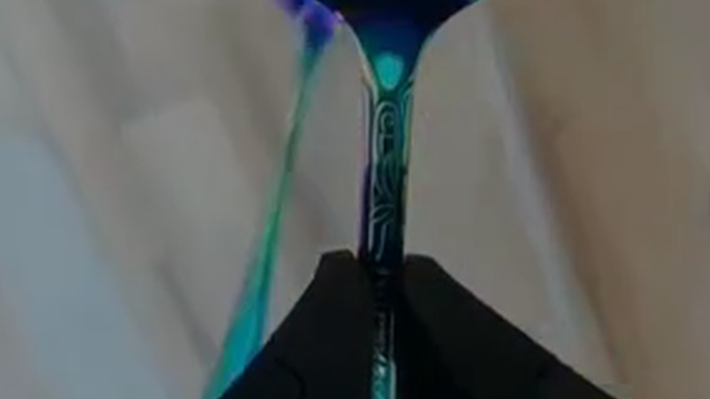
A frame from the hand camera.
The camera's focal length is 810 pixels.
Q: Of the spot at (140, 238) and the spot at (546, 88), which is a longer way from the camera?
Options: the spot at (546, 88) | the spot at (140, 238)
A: the spot at (140, 238)
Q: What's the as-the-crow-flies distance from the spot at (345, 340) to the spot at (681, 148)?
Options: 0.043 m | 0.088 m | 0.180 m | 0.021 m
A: 0.180 m
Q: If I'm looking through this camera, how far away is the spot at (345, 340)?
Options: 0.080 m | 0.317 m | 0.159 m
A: 0.080 m
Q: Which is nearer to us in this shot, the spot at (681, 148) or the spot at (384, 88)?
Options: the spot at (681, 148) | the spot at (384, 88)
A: the spot at (384, 88)
